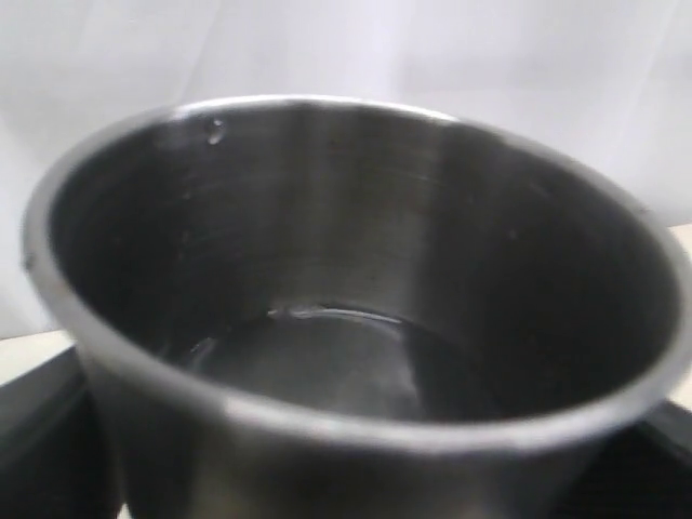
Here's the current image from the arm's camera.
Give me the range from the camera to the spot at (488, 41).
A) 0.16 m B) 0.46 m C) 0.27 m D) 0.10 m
C)

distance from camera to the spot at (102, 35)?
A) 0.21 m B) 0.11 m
A)

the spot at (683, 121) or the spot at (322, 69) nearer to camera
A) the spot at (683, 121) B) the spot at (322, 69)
B)

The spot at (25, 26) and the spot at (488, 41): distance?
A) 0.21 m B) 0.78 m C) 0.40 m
A)

